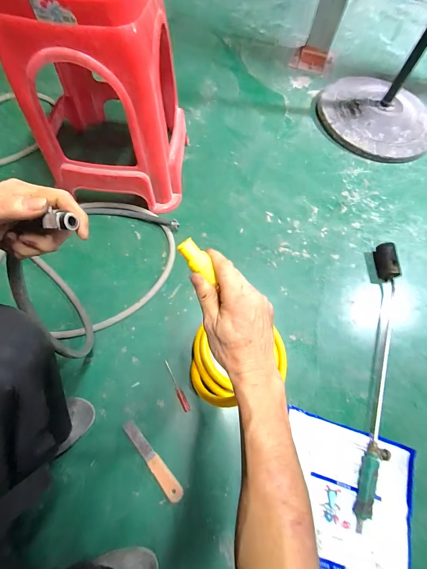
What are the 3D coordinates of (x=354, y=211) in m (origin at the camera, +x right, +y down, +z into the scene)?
(0.458, -0.239, 0.877)

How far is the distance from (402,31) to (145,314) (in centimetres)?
223.5

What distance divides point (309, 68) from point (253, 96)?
35.4 centimetres

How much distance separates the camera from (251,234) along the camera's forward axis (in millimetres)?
810

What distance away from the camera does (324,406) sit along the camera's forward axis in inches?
24.76

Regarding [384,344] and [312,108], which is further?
[312,108]

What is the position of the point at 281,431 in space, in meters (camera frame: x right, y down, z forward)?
(0.065, 0.140, 0.255)

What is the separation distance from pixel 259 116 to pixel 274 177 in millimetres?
304

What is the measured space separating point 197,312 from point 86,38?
578mm

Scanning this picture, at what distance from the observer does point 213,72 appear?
1.086 m

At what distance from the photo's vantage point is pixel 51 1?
16.59 inches

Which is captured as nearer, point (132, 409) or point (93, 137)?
point (132, 409)

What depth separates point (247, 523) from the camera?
0.740 ft

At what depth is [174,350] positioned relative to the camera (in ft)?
2.174

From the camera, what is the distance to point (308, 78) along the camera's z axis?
1140 millimetres

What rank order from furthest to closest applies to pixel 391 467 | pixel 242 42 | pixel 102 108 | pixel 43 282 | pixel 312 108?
pixel 242 42, pixel 312 108, pixel 102 108, pixel 43 282, pixel 391 467

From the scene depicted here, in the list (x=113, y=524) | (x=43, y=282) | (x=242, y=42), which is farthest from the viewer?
(x=242, y=42)

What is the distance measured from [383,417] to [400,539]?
221 mm

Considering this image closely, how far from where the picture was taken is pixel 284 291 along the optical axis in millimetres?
744

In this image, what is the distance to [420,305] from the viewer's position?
0.753 meters

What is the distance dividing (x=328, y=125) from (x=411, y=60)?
29.5 centimetres

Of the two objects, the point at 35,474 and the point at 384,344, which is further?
the point at 384,344

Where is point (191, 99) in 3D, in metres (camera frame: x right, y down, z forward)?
(-0.081, -0.692, 1.008)
